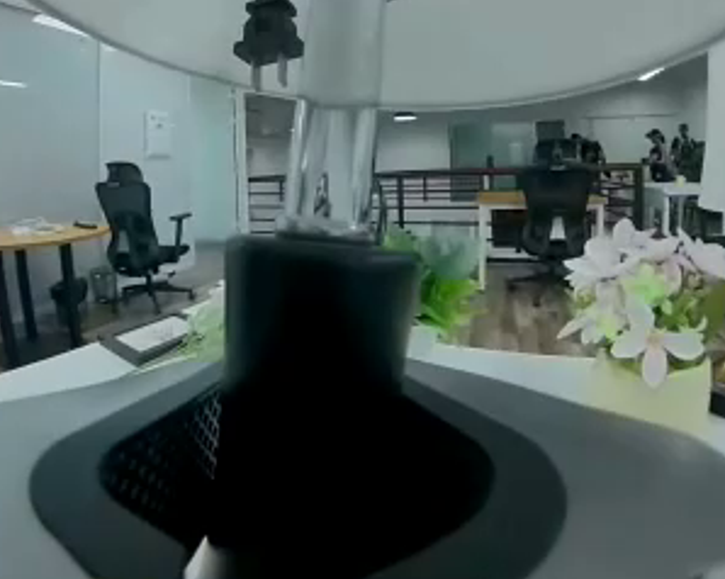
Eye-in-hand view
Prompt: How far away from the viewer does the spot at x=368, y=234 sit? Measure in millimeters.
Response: About 75 mm.

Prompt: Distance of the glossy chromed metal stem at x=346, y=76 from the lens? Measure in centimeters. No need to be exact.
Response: That's 7 cm.

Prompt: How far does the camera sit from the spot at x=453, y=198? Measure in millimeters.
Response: Roughly 4030 mm.

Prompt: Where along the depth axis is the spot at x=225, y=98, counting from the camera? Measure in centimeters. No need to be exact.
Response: Depth: 362 cm.

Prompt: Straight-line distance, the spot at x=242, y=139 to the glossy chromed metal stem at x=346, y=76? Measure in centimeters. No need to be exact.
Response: Close to 436 cm.

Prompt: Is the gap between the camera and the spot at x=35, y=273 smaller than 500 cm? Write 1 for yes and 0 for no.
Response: 1

